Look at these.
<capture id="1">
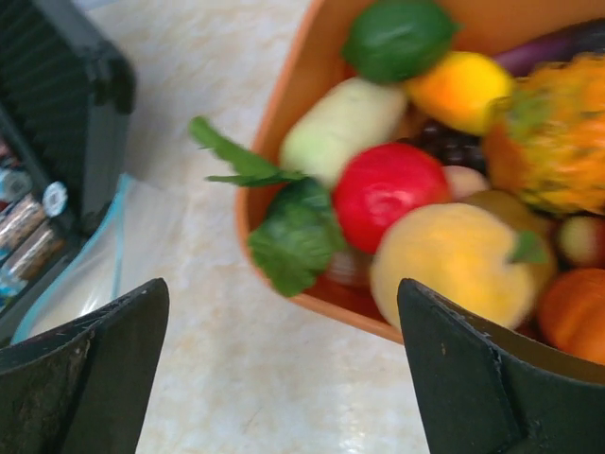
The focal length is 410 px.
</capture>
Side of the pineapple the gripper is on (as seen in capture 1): left
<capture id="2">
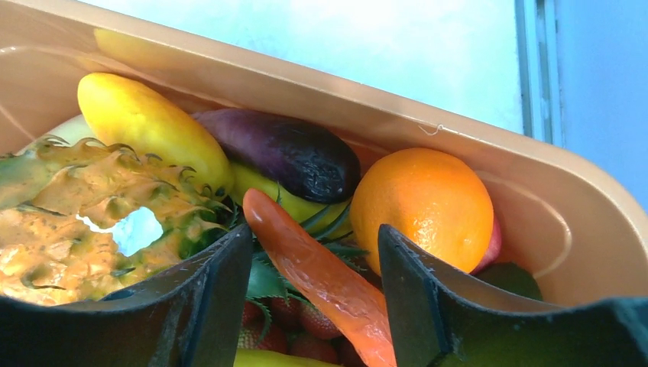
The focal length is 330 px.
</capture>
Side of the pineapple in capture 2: left.
